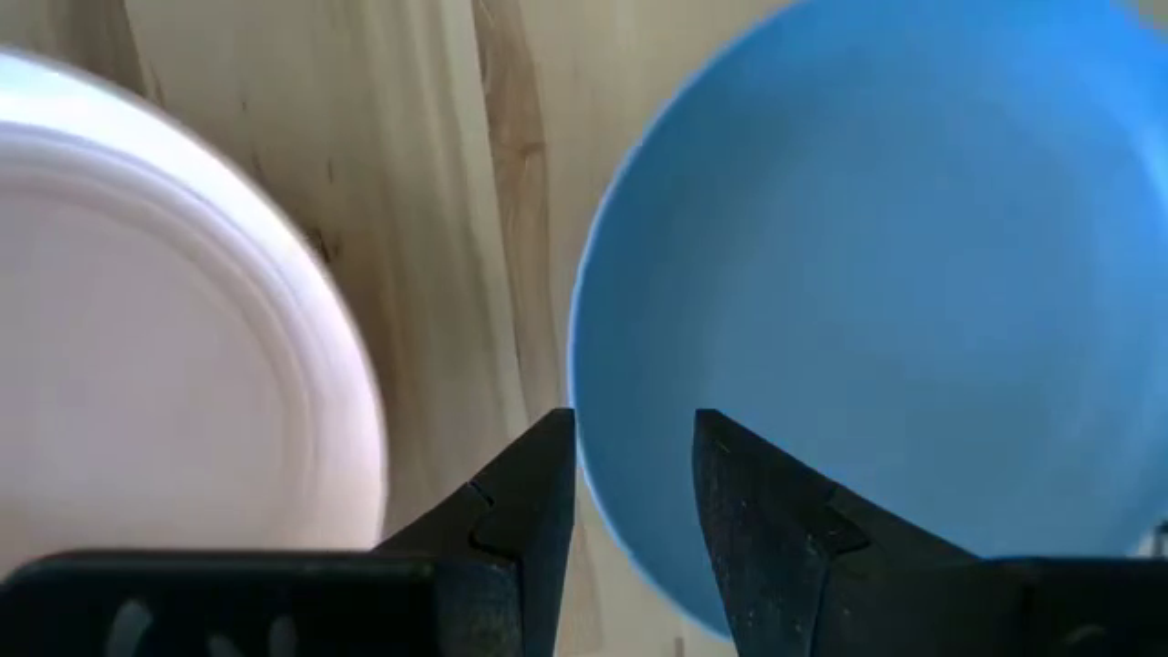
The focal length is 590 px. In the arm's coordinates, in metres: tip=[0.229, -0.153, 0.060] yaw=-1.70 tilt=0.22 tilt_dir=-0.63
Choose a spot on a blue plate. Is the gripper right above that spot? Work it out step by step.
Blue plate: pixel (873, 271)
Spot straight below the gripper: (605, 373)
Gap right in the image ≈ 0.086 m
Gap up in the image ≈ 0.027 m
Image right, in the arm's axes = (cos(yaw), sin(yaw)) = (cos(-1.70), sin(-1.70)) = (-0.129, -0.992)
Image up, in the arm's axes = (-sin(yaw), cos(yaw)) = (0.992, -0.129)
Move = gap right × image right + gap up × image up = 0.086 × (-0.129, -0.992) + 0.027 × (0.992, -0.129) = (0.016, -0.089) m
New position = tip + move = (0.229, -0.153) + (0.016, -0.089) = (0.245, -0.242) m
Length of the move = √(0.016² + (-0.089)²) = 0.090 m
Lined up (within 0.02 m)? 0.090 ≥ 0.02, so no
